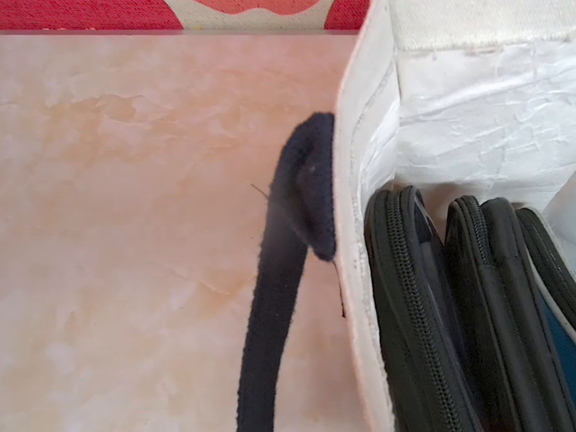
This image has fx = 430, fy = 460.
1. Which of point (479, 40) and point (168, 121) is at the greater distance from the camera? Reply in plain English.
Given point (479, 40) and point (168, 121), the farther one from the lens is point (168, 121).
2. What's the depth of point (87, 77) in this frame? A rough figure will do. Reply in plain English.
The camera depth at point (87, 77) is 45 centimeters.
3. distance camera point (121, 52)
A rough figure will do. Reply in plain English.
From the viewpoint of this photo, point (121, 52) is 46 centimeters away.
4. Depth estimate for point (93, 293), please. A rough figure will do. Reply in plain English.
Point (93, 293) has a depth from the camera of 36 centimeters.
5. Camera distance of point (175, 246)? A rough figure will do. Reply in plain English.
Point (175, 246) is at a depth of 37 centimeters.
